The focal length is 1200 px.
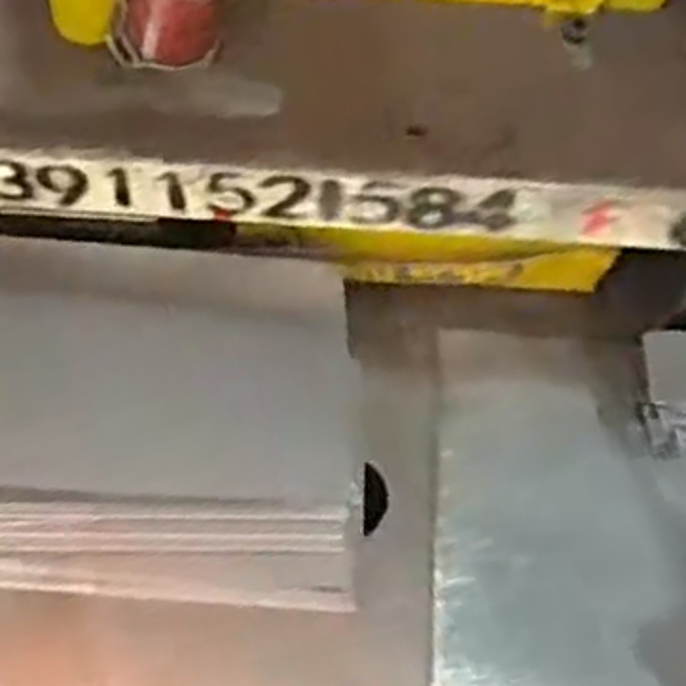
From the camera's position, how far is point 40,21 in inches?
21.18

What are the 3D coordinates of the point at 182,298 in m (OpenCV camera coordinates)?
(-0.077, -0.021, 0.567)

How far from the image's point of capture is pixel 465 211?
0.545 meters

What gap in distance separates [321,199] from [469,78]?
0.274ft

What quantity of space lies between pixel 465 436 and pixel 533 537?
0.060 meters

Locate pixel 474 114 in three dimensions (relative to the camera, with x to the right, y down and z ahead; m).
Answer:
(0.057, -0.101, 0.532)

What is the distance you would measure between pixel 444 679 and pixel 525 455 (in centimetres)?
12.4

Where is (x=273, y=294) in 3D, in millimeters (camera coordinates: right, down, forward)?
(-34, -23, 570)

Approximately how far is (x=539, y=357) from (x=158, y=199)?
217 mm

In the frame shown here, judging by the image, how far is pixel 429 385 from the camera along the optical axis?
0.636 meters

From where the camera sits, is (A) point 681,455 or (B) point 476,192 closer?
(B) point 476,192

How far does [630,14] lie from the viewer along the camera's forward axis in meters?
0.568

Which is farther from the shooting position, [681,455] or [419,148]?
[681,455]

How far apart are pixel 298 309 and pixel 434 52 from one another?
0.134 m

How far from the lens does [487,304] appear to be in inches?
25.07

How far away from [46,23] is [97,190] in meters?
0.084

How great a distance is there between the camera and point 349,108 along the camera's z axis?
1.777 ft

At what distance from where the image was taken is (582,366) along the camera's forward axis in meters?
0.628

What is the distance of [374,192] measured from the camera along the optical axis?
53.0 cm

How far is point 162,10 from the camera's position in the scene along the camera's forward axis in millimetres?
501
